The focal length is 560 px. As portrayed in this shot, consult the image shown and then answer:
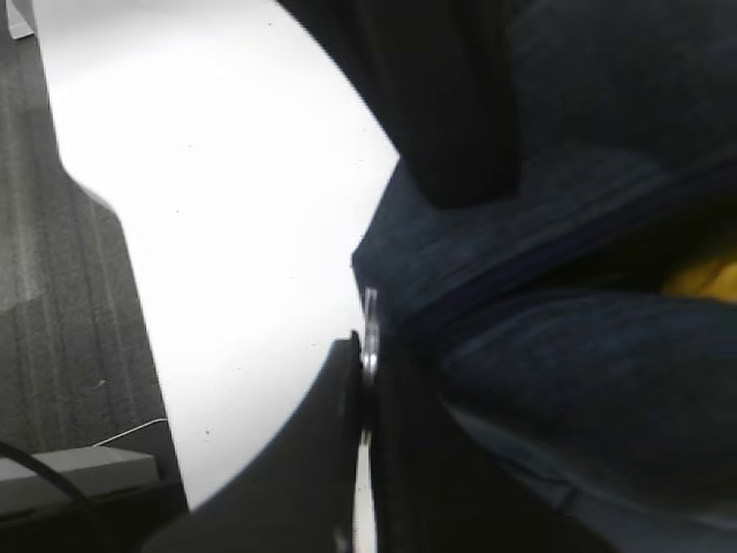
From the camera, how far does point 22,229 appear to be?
126.2 cm

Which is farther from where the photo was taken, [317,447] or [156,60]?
[156,60]

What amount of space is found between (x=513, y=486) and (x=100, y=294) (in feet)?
4.052

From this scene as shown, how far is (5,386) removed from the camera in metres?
1.088

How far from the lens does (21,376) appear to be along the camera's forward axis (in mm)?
1095

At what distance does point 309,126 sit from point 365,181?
0.180ft

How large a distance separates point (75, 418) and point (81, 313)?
21.2cm

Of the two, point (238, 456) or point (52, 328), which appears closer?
point (238, 456)

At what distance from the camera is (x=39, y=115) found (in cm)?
142.9

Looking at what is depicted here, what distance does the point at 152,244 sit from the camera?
1.021 ft

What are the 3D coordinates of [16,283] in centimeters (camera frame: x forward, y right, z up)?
(119.5, -74.3, -6.0)

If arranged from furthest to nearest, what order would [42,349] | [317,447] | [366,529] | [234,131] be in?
[42,349]
[234,131]
[366,529]
[317,447]

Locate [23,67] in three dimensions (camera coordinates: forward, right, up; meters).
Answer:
(1.525, -0.931, 0.504)

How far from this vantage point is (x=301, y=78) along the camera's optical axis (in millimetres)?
360

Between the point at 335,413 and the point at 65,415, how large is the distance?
1.146m

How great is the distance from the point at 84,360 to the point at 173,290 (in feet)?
3.069

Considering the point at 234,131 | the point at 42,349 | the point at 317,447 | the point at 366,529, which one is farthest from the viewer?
the point at 42,349

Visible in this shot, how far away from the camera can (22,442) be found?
103.3 cm

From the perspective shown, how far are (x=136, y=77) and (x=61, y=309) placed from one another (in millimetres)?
942

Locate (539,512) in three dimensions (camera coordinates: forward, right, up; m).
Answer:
(0.063, 0.019, -0.028)

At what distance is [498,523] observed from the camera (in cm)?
6.0

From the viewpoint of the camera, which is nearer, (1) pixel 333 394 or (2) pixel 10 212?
(1) pixel 333 394

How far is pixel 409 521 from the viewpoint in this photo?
61 mm
